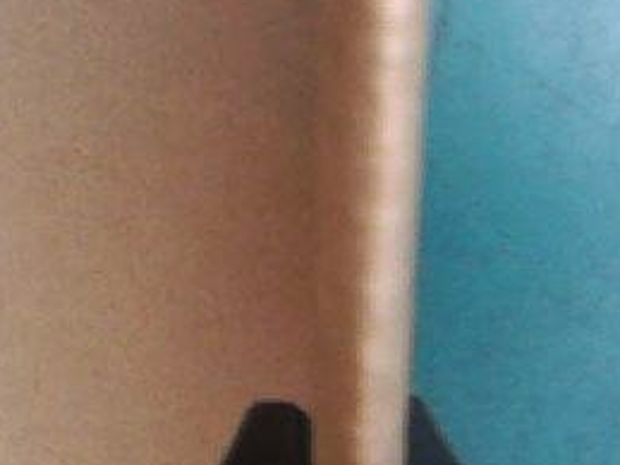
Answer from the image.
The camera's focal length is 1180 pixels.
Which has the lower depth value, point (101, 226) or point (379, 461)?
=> Point (379, 461)
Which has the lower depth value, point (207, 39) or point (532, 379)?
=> Point (207, 39)
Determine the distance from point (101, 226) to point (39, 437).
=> About 1.3 inches
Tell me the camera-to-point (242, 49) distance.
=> About 6.1 inches
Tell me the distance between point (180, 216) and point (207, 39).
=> About 1.0 inches
